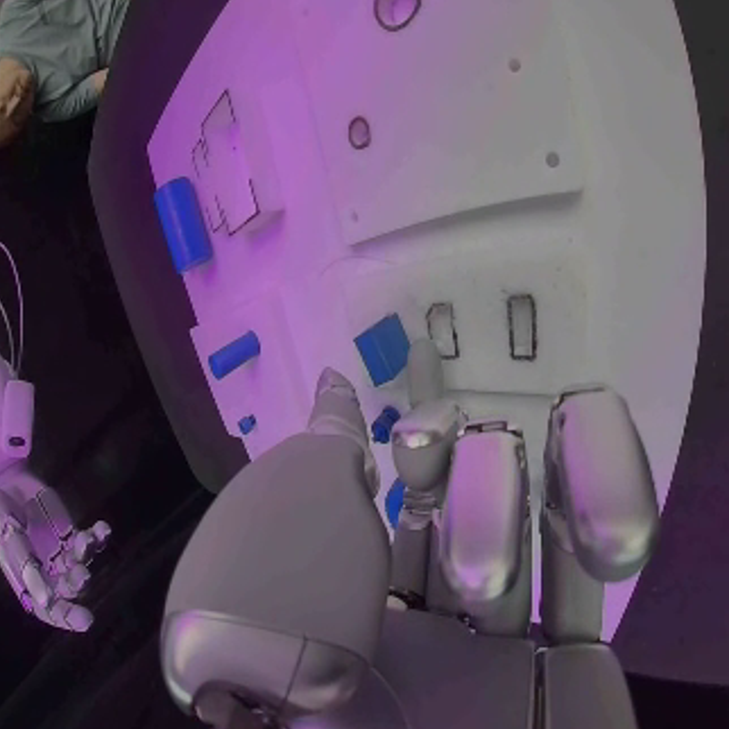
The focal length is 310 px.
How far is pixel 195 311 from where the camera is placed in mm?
300

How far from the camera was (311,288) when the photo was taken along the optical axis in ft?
0.638

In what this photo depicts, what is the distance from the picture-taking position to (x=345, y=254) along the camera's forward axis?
0.558ft

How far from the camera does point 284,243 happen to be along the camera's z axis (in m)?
0.194

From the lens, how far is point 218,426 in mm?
389

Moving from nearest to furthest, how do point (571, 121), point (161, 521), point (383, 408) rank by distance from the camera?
point (571, 121)
point (383, 408)
point (161, 521)

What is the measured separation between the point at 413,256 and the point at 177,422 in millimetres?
550

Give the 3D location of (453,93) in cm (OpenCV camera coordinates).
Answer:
(3.4, -8.8, 10.5)

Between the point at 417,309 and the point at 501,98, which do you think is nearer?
the point at 501,98

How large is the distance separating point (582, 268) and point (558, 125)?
0.045m

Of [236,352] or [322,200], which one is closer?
[322,200]

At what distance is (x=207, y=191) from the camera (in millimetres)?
211

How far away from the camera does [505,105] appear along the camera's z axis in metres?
0.096

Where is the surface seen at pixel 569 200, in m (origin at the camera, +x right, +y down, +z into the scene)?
(0.078, -0.054, 0.099)

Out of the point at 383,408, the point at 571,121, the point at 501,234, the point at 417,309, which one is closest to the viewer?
the point at 571,121

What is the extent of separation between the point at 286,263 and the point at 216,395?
0.172 meters

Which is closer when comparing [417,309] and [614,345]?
[614,345]

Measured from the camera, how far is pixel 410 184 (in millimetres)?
129

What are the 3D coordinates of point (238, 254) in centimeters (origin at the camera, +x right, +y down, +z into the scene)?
(-9.7, -7.1, 22.6)

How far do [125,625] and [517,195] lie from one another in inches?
40.06

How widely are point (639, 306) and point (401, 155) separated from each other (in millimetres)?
112

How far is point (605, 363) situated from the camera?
0.359 feet

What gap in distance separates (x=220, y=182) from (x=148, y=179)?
0.197m
